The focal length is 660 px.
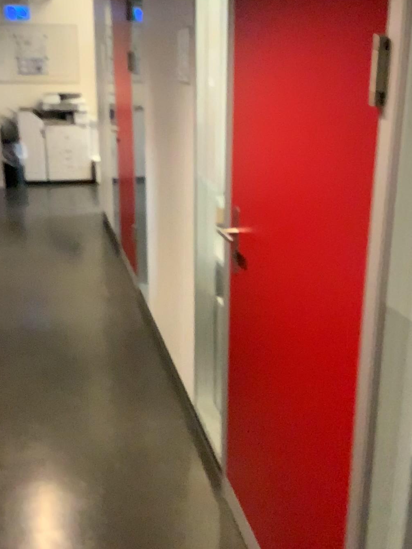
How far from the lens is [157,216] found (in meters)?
3.54

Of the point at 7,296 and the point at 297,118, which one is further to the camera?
the point at 7,296

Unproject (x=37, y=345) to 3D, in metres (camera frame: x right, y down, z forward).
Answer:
(-0.99, 0.42, 3.89)

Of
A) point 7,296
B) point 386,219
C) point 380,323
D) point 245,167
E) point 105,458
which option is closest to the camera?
point 386,219

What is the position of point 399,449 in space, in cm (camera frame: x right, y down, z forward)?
(38, 35, 133)

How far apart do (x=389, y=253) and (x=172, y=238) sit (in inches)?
83.3

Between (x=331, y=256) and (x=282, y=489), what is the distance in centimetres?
78

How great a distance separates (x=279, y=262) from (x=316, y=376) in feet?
1.14

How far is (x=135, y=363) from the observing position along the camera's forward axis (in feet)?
12.0

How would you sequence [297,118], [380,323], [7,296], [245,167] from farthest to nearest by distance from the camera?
[7,296], [245,167], [297,118], [380,323]

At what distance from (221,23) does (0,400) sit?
2.05 m

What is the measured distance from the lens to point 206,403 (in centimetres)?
296

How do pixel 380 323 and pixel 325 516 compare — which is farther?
pixel 325 516

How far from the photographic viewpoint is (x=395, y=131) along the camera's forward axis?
44.8 inches

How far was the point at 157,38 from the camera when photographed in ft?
10.3

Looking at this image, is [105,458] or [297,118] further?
[105,458]

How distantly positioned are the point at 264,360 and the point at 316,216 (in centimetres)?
61

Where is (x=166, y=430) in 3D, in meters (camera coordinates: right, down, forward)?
(-0.18, 0.70, 2.99)

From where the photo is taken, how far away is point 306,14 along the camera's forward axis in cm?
149

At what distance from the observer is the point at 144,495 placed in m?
2.55

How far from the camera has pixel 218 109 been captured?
2.54 meters

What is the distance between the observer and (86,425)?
9.94 feet

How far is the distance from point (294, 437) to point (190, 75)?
5.43 feet
